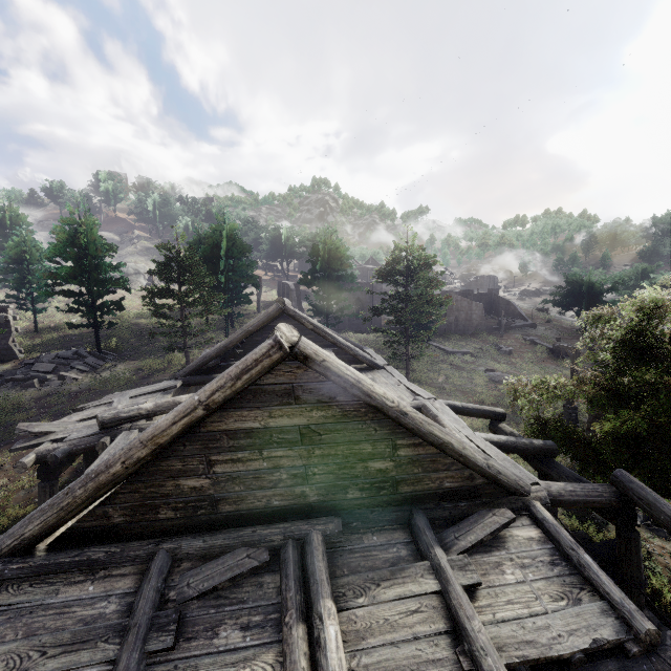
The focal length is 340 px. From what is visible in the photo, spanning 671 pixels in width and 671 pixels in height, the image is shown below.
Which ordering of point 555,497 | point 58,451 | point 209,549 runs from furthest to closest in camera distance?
point 58,451 > point 555,497 > point 209,549

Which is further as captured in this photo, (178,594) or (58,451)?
(58,451)

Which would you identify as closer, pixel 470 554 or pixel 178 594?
pixel 178 594

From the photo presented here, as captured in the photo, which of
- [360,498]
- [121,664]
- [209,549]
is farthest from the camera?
[360,498]

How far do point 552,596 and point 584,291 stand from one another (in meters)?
50.5

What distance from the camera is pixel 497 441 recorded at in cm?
867

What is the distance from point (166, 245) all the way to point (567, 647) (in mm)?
24725

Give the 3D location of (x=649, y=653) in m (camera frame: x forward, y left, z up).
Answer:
(4.37, -4.09, -4.15)

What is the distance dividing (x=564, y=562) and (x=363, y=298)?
3847 centimetres

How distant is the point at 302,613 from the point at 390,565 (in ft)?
4.80

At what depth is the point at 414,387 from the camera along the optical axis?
40.5 ft

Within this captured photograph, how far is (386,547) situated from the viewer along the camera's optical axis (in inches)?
210

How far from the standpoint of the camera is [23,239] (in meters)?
28.6

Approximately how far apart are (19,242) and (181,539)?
35390 millimetres

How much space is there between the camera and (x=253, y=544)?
16.9 ft

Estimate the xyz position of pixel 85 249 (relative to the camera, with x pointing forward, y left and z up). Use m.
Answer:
(24.66, 18.38, 6.36)

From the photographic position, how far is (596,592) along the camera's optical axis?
4.83 m

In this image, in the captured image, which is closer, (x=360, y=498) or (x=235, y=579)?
(x=235, y=579)

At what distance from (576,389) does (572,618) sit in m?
7.05

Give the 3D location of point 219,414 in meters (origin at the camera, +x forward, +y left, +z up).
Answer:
(5.11, 1.76, -1.20)

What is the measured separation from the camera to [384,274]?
23.4m

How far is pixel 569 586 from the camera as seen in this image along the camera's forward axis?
490 cm

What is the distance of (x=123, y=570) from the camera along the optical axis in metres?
4.83
